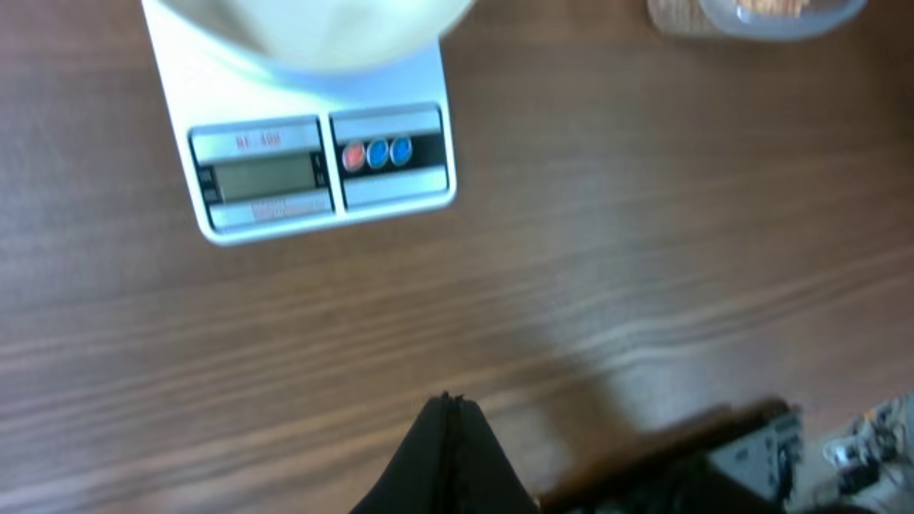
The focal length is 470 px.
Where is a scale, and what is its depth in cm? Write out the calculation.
Location: (316, 152)
Edge pixels: (173, 125), (444, 78)
Size in pixels = sqrt((444 - 173)^2 + (125 - 78)^2) = 275 px
True size: about 15.1 cm
Depth = focal length * true size / size in pixels = 470 * 15.1 / 275 = 25.8 cm
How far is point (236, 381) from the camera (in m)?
0.277
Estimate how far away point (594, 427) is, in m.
0.374
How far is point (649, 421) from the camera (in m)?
0.394
